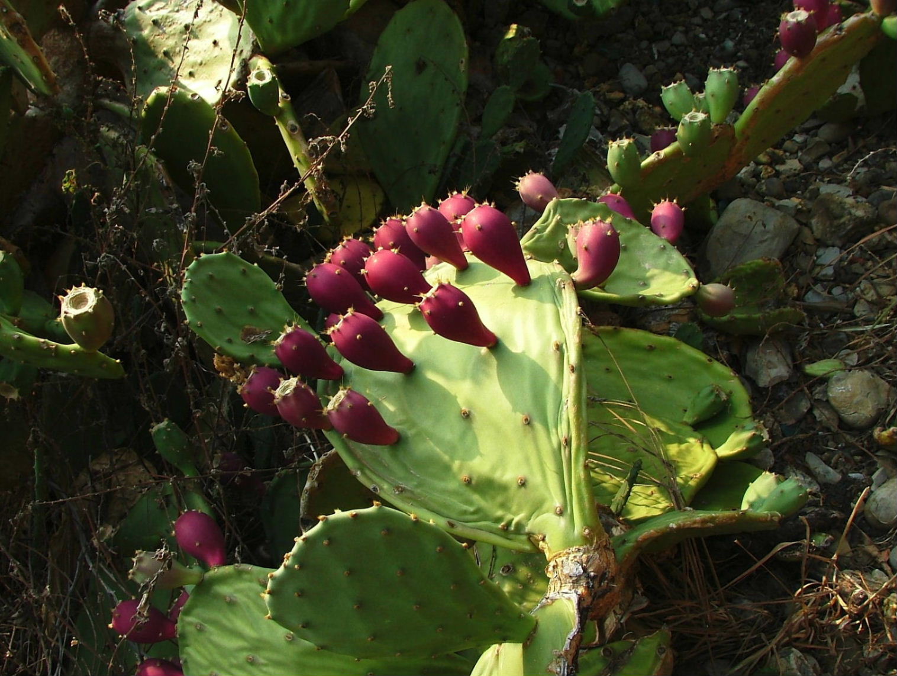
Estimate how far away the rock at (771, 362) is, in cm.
95.7
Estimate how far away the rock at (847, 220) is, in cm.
101.1
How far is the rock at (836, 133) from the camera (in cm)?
108.6
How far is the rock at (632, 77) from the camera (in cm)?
116.6
